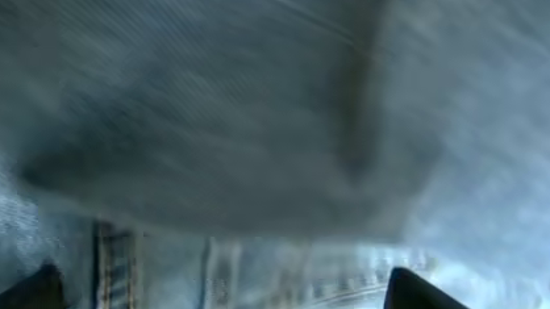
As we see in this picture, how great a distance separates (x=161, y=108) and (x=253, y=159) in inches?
1.20

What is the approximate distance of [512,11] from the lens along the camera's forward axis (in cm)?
13.5

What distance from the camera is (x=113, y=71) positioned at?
0.090 meters

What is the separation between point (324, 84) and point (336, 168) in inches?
1.12

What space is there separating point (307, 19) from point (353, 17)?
0.044 feet

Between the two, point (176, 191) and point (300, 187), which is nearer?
point (176, 191)

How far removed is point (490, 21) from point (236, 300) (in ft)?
0.379

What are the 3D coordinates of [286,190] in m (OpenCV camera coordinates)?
(0.003, 0.010, 0.127)

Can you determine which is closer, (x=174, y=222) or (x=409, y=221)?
(x=174, y=222)

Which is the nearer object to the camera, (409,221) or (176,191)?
(176,191)

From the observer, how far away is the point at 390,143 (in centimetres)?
13.8

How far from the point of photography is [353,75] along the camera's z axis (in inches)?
4.74

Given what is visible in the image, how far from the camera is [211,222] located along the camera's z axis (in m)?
0.119

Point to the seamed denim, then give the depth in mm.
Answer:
(241,97), 108 mm

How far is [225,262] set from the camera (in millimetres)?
128

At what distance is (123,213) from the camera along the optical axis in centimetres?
10.4

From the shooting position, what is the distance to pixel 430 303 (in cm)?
8.0

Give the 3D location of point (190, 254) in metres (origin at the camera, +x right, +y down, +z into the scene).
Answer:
(-0.024, 0.028, 0.119)
